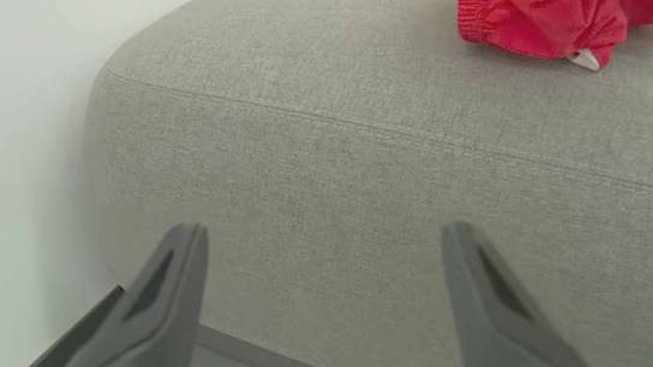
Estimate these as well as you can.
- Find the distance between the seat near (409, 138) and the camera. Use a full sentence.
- The distance from the camera to the seat near (409, 138) comes out to 37.5 cm.
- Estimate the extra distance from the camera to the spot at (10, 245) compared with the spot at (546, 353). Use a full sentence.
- The distance from the camera to the spot at (10, 245) exceeds that to the spot at (546, 353) by 45.3 cm.
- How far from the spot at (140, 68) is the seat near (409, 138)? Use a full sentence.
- As the crow flies, the seat near (409, 138) to the spot at (140, 68) is 23.2 cm.
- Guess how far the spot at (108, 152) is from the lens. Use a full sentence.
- Along the camera's viewing axis, the spot at (108, 152) is 48.8 cm out.
